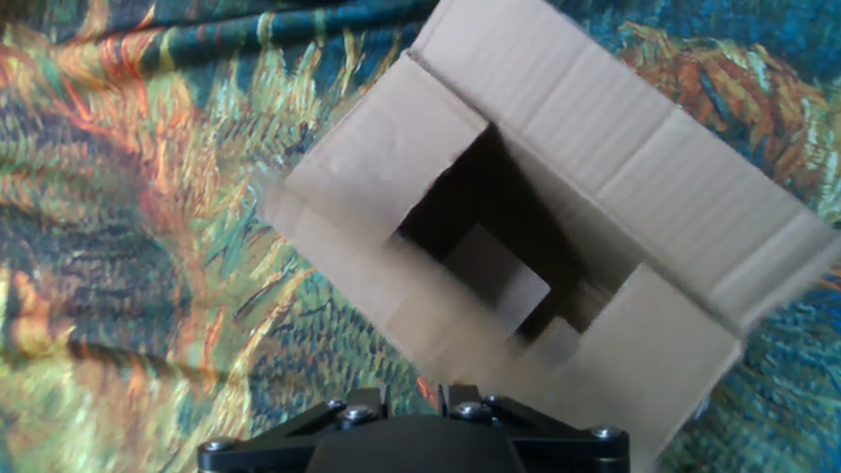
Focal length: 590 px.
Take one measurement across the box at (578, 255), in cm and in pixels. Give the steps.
Actual span ≈ 19.9 cm
Edges: (383, 77), (716, 381)
Apparent span = sqrt((716 - 383)^2 + (381 - 77)^2) = 451 px
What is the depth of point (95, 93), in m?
0.450
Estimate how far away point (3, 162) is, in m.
0.449
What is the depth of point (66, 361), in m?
0.431
